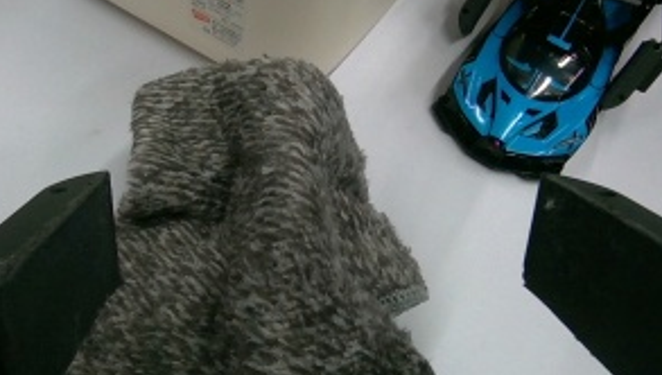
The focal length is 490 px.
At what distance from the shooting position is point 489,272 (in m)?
0.217

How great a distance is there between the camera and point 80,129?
211 millimetres

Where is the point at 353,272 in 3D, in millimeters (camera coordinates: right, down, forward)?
(7, 27, 163)

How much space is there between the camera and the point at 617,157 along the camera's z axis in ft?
0.874

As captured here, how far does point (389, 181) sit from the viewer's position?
23.1cm

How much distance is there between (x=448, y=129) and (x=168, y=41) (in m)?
0.151

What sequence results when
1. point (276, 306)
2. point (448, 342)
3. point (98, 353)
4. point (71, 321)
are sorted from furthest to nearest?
point (448, 342) → point (98, 353) → point (276, 306) → point (71, 321)

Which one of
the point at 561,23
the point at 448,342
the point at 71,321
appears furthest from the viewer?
the point at 561,23

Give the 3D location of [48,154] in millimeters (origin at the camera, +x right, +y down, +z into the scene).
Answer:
(-123, -14, 201)

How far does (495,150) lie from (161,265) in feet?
0.528

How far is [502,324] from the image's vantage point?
206mm

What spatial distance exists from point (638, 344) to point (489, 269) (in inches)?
5.49

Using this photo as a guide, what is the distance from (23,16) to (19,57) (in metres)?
0.030

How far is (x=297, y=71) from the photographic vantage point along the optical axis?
147mm

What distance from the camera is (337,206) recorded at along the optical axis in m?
0.165

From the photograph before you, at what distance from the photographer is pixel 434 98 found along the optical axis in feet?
0.862

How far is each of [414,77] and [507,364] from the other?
14.6 cm

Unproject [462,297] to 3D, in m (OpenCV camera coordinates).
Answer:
(0.052, 0.044, 0.208)

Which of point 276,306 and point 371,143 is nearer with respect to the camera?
point 276,306

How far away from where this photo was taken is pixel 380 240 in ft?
0.554

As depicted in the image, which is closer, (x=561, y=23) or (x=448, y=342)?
(x=448, y=342)

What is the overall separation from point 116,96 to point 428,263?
0.532 ft

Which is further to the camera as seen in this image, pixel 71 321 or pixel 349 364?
pixel 349 364
